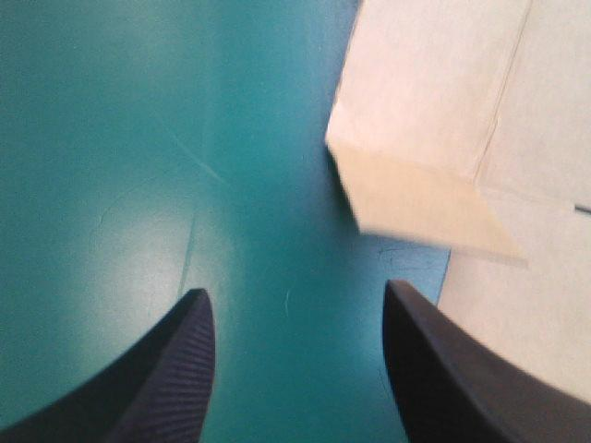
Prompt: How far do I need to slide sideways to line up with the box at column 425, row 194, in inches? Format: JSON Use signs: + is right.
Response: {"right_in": 3.3}

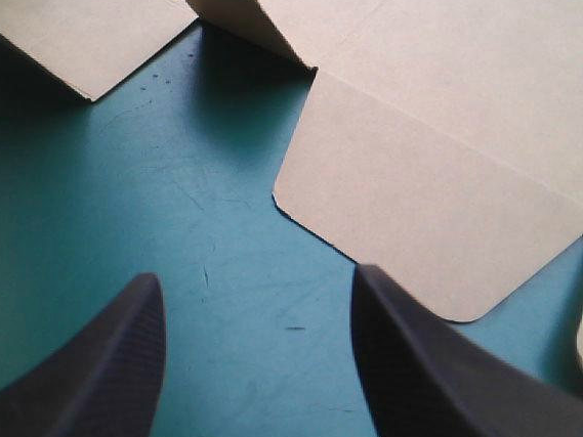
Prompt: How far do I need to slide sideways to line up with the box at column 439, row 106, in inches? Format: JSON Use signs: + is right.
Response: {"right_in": 4.7}

